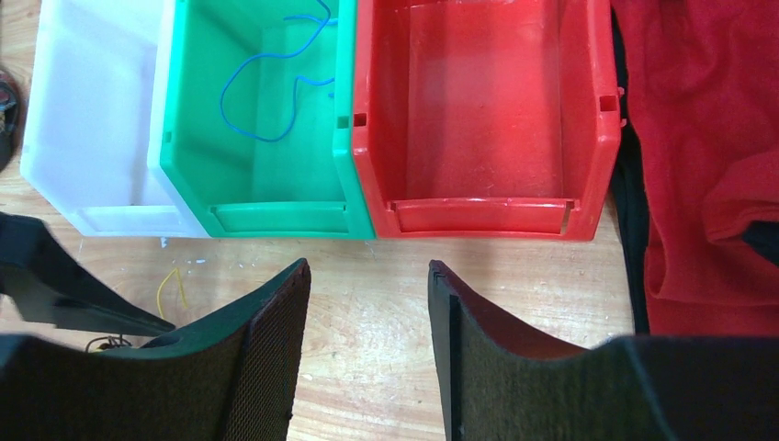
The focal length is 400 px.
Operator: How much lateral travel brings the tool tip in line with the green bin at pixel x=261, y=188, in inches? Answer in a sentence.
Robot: The horizontal offset in the image from the tool tip to the green bin at pixel x=261, y=188 is 3.5 in to the left.
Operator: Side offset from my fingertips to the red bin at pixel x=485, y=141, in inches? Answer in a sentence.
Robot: Measured left/right from the fingertips, the red bin at pixel x=485, y=141 sits 2.8 in to the right.
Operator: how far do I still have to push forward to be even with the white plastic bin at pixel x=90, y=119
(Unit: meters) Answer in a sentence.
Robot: The remaining forward travel before the fingers are even with the white plastic bin at pixel x=90, y=119 is 0.172 m.
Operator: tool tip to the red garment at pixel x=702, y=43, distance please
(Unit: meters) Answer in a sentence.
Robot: The separation between the fingertips and the red garment at pixel x=702, y=43 measures 0.219 m.
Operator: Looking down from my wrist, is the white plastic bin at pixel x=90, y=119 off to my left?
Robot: yes
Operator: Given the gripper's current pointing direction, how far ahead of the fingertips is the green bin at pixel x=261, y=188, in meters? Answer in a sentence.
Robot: In the gripper's forward direction, the gap from the tips to the green bin at pixel x=261, y=188 measures 0.129 m.
